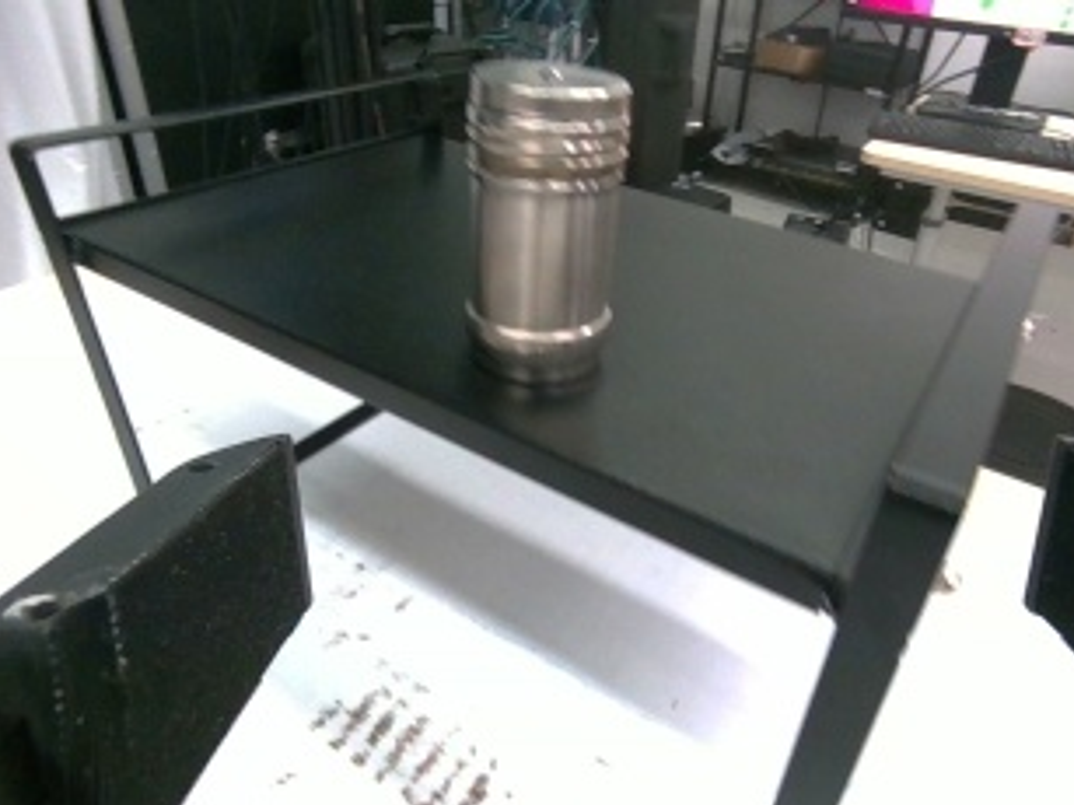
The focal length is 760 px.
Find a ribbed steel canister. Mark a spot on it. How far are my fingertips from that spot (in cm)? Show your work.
Where the fingertips would meet: pixel (654, 462), depth ~ 11.2 cm
Ribbed steel canister: pixel (547, 110), depth ~ 17.7 cm
Forward = object depth - fingertip depth = 17.7 - 11.2 = 6.5 cm
Right of the fingertips ~ -2.0 cm
Down from the fingertips ~ -7.8 cm
Total distance = sqrt(forward**2 + right**2 + down**2) = sqrt(6.5**2 + (-2.0)**2 + (-7.8)**2) = 10.3 cm
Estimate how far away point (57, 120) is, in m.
1.506
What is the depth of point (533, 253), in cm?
19.5
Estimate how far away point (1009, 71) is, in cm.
142.7
